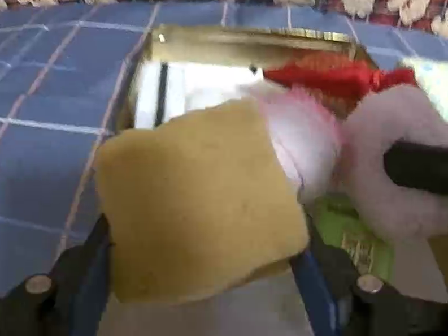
- If you stood facing the lens, would the square yellow sponge at pixel (198,201) be on your right compared to the puff at pixel (408,119)?
= yes
- Looking through the back of a transparency of this image, is the puff at pixel (408,119) on the left or right of the square yellow sponge at pixel (198,201)?
= left
